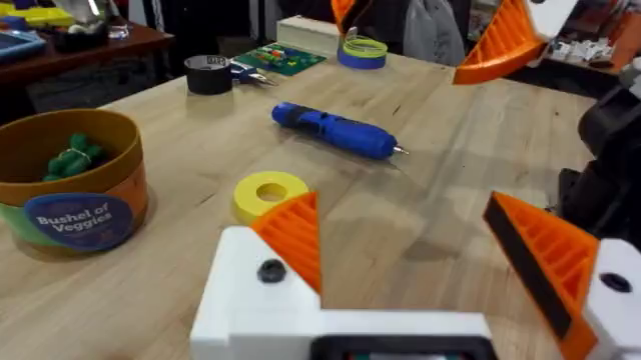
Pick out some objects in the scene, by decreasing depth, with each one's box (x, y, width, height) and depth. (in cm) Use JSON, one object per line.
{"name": "white plastic bag", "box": [404, 0, 61, 66], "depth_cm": 131.9}
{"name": "white box", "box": [276, 16, 65, 41], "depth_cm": 92.2}
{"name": "blue tape roll", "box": [338, 47, 48, 22], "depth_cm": 87.5}
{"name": "green circuit board", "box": [234, 43, 92, 33], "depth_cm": 86.2}
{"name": "blue pliers", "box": [231, 60, 46, 26], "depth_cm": 73.9}
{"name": "black tape roll", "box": [184, 55, 48, 40], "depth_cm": 66.5}
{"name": "blue electric screwdriver", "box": [272, 102, 137, 57], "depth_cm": 51.5}
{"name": "yellow tape roll", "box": [233, 171, 76, 54], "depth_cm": 42.6}
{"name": "brown round basket", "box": [0, 109, 147, 141], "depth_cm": 37.3}
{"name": "green toy vegetable", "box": [43, 133, 60, 48], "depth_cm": 36.1}

